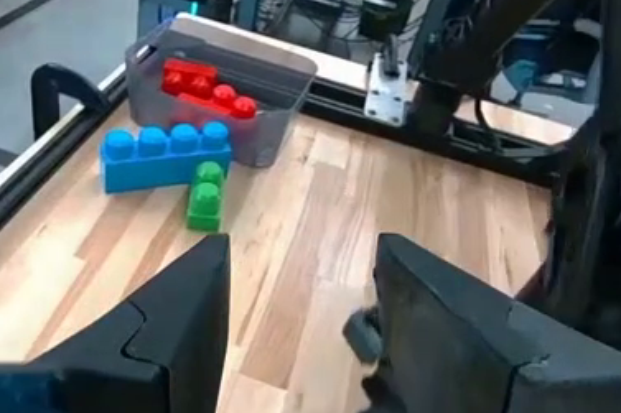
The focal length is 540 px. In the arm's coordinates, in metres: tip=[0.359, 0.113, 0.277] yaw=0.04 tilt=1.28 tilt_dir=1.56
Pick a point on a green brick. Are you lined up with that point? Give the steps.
Green brick: pixel (205, 198)
Spot straight below the gripper: below the picture
Offset right in the picture ≈ -0.026 m
Offset up in the picture ≈ 0.296 m
Picture right, in the arm's axes = (cos(yaw), sin(yaw)) = (cos(0.04), sin(0.04)) = (0.999, 0.040)
Picture up, in the arm's axes = (-sin(yaw), cos(yaw)) = (-0.040, 0.999)
Move = offset right × picture right + offset up × picture up = -0.026 × (0.999, 0.040) + 0.296 × (-0.040, 0.999) = (-0.038, 0.295) m
Target = tip + move = (0.359, 0.113) + (-0.038, 0.295) = (0.321, 0.408) m
Distance to move = √((-0.038)² + 0.295²) = 0.297 m
Lined up (within 0.02 m)? 0.297 ≥ 0.02, so no
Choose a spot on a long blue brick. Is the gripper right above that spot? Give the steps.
Long blue brick: pixel (167, 152)
Spot straight below the gripper: below the picture
Offset right in the picture ≈ -0.068 m
Offset up in the picture ≈ 0.350 m
Picture right, in the arm's axes = (cos(yaw), sin(yaw)) = (cos(0.04), sin(0.04)) = (0.999, 0.040)
Picture up, in the arm's axes = (-sin(yaw), cos(yaw)) = (-0.040, 0.999)
Move = offset right × picture right + offset up × picture up = -0.068 × (0.999, 0.040) + 0.350 × (-0.040, 0.999) = (-0.082, 0.347) m
Target = tip + move = (0.359, 0.113) + (-0.082, 0.347) = (0.277, 0.460) m
Distance to move = √((-0.082)² + 0.347²) = 0.357 m
Lined up (within 0.02 m)? 0.357 ≥ 0.02, so no
